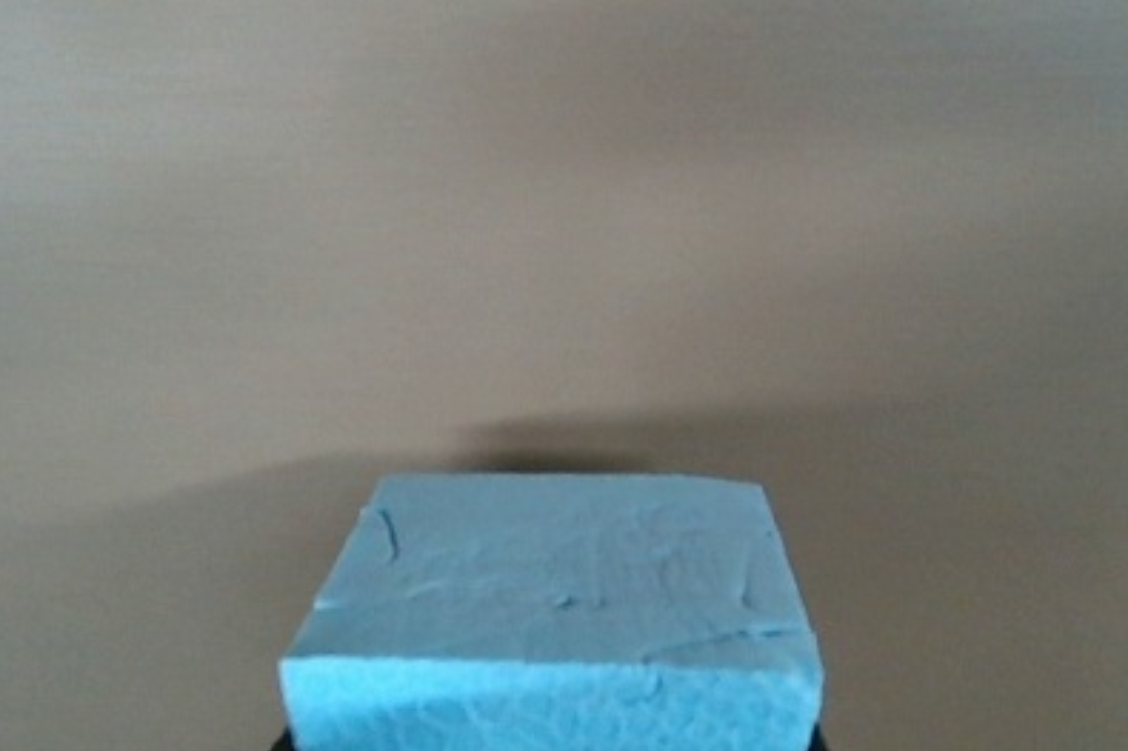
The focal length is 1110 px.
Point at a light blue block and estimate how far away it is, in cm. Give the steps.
Pixel: (552, 678)
Opposite edges: (295, 741), (806, 741)
Apparent span = 806 - 295 = 511 px
True span ≈ 5.8 cm
Distance from the camera = focal length × true span / apparent span = 1110 × 5.8 / 511 = 12.6 cm
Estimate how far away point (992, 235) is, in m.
0.18
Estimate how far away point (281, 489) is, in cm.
18.3
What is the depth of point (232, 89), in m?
0.17
